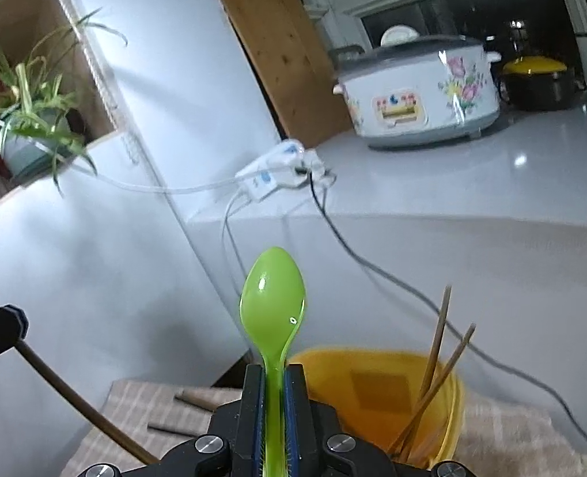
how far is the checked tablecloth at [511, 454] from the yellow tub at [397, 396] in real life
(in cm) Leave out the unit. 14.2
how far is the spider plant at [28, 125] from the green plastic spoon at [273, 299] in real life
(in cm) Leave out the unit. 36.9
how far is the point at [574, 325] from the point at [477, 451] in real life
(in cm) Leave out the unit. 14.7
